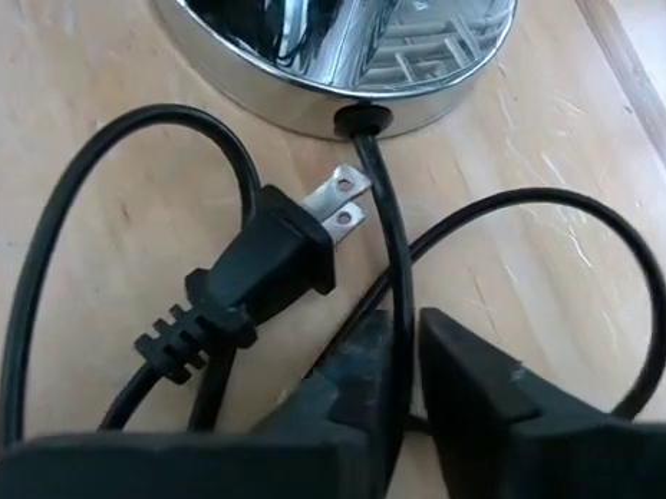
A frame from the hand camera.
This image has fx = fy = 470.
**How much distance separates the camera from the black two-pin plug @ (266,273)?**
about 84 mm

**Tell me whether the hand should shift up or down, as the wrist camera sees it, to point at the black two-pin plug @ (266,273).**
up

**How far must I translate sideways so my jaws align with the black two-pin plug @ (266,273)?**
left: 26 mm

